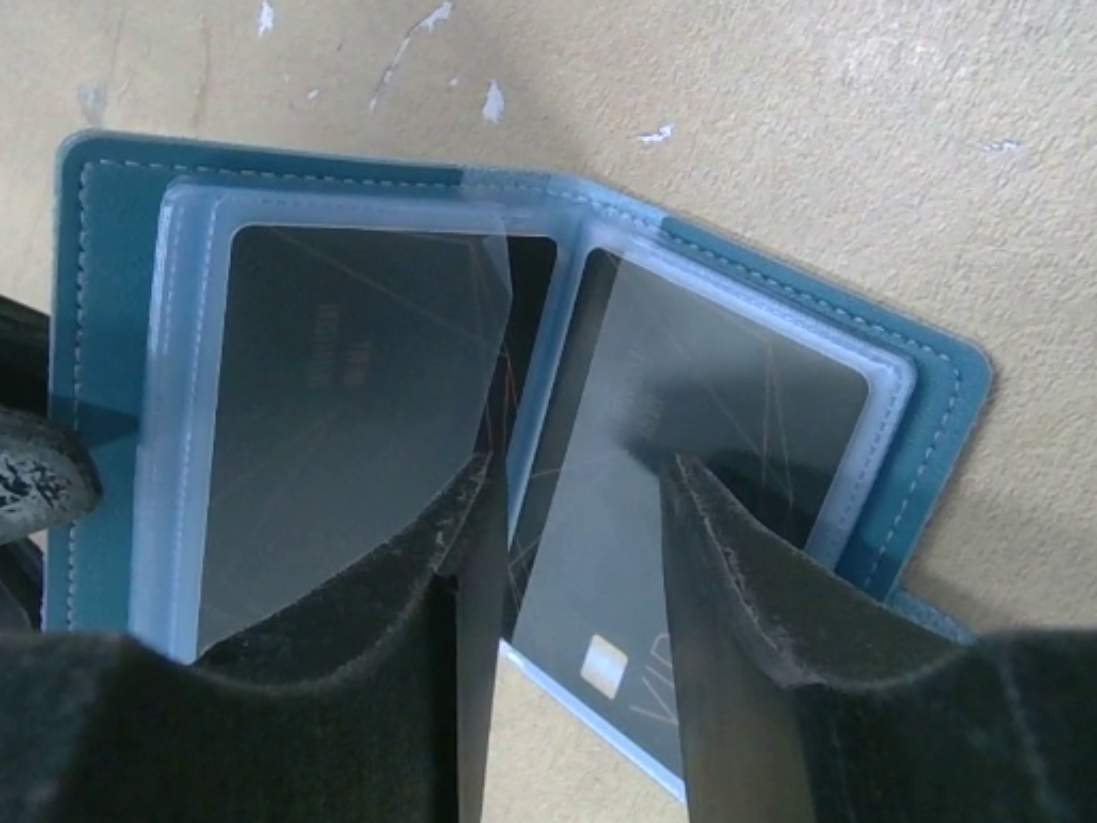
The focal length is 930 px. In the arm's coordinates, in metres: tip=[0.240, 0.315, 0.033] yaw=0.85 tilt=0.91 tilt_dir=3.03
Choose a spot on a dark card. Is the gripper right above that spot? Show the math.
Dark card: at (684, 380)
Where the gripper would land: (627, 452)
Gap right in the image: about 0.010 m
Gap up in the image: about 0.014 m
Image right, in the arm's axes = (cos(yaw), sin(yaw)) = (cos(0.85), sin(0.85)) = (0.660, 0.751)
Image up, in the arm's axes = (-sin(yaw), cos(yaw)) = (-0.751, 0.660)
Move = gap right * image right + gap up * image up = 0.010 * (0.660, 0.751) + 0.014 * (-0.751, 0.660) = (-0.004, 0.017) m
New position = tip + move = (0.240, 0.315) + (-0.004, 0.017) = (0.236, 0.332) m
Distance to move = sqrt((-0.004)^2 + 0.017^2) = 0.017 m
Lined up (within 0.02 m)? 0.017 < 0.02, so yes
